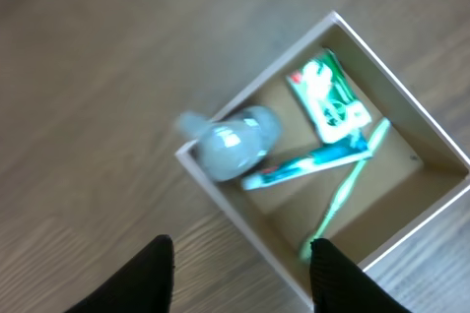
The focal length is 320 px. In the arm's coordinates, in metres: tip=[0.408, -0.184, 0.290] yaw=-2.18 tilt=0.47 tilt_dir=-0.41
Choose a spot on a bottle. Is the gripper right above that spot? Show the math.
Bottle: at (237, 140)
Going straight down, the gripper lands at: (267, 165)
Error right in the picture: about -0.017 m
Error up in the picture: about 0.031 m
Picture right, in the arm's axes = (cos(yaw), sin(yaw)) = (cos(-2.18), sin(-2.18)) = (-0.572, -0.820)
Picture up, in the arm's axes = (-sin(yaw), cos(yaw)) = (0.820, -0.572)
Move = error right * picture right + error up * picture up = -0.017 * (-0.572, -0.820) + 0.031 * (0.820, -0.572) = (0.035, -0.004) m
New position = tip + move = (0.408, -0.184) + (0.035, -0.004) = (0.443, -0.188) m
Distance to move = sqrt(0.035^2 + (-0.004)^2) = 0.035 m
Lined up (within 0.02 m)? 0.035 >= 0.02, so no
